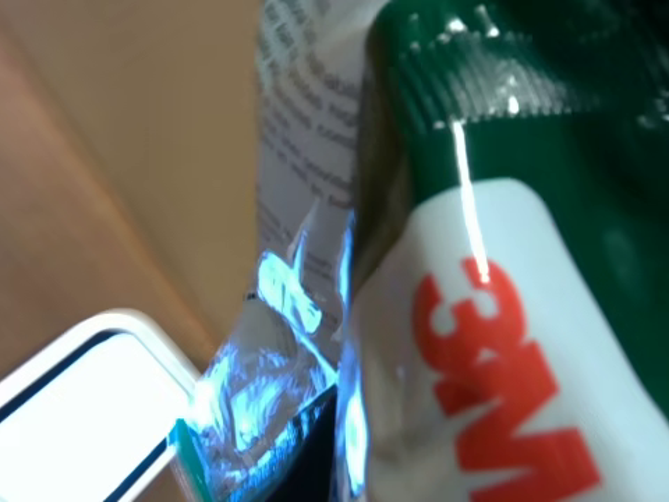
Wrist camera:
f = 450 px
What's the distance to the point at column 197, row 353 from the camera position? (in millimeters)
380 millimeters
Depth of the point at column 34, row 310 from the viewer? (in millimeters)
300 millimeters
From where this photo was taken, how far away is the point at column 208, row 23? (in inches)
10 inches
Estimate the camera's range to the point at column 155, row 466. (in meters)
0.25 meters
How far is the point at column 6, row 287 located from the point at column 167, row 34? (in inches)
7 inches
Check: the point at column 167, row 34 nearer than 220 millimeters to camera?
No
